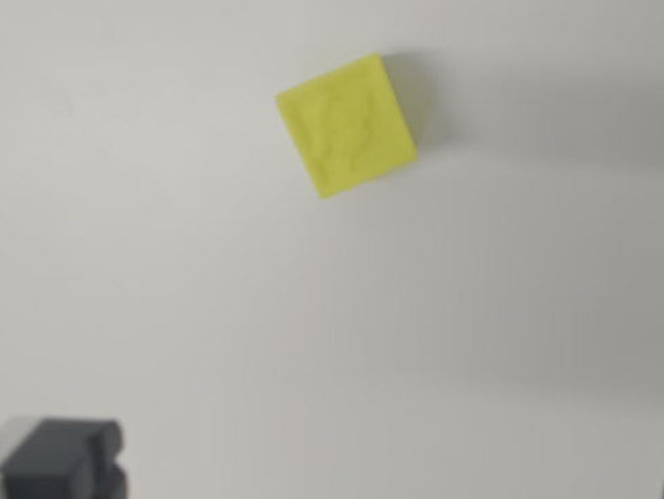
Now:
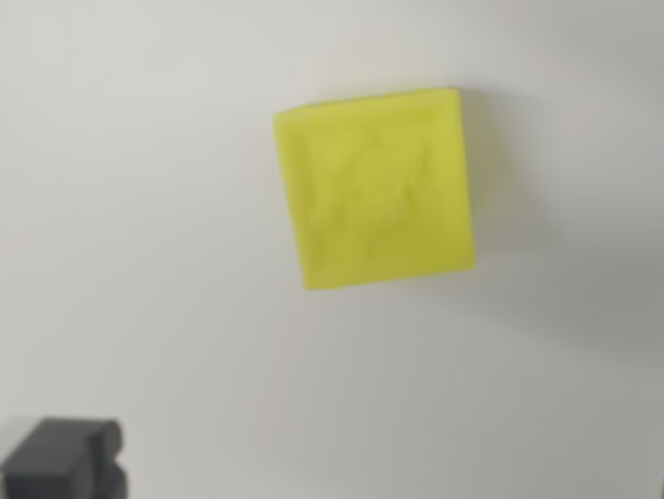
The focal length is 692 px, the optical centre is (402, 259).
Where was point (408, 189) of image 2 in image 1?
[365, 120]
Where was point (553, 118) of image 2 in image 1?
[455, 58]
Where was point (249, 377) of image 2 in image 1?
[305, 286]
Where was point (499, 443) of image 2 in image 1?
[482, 288]
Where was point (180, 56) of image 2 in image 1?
[208, 84]
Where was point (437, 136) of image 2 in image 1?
[373, 82]
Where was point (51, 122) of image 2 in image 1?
[138, 149]
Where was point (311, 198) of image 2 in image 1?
[309, 141]
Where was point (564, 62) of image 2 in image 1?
[451, 20]
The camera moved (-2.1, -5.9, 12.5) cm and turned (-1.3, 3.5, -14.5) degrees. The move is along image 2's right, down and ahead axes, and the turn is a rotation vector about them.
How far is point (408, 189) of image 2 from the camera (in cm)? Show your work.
Match in image 1: (365, 120)
Lens distortion: small
With the camera's turn undone = (365, 120) rotated by (1.3, -3.5, 14.5) degrees = (361, 93)
Disparity in y = 93 - 189 = -96 px
Pixels from centre = 93 - 259 = -166 px
Depth = (focal length * move down - pixels from centre * move ahead) / disparity = (692 * (-5.9) - (-166) * 12.5) / (-96) = (-4082.8 - (-2075)) / (-96) = -2007.8 / (-96) = 20.9 cm
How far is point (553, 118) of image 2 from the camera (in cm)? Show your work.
Match in image 1: (455, 58)
Lens distortion: small
With the camera's turn undone = (455, 58) rotated by (1.3, -3.5, 14.5) degrees = (464, 57)
Disparity in x = 464 - 553 = -89 px
Pixels from centre = 464 - 402 = 62 px
Depth = (focal length * move right - pixels from centre * move ahead) / disparity = (692 * (-2.1) - 62 * 12.5) / (-89) = (-1453.2 - 775) / (-89) = -2228.2 / (-89) = 25.0 cm
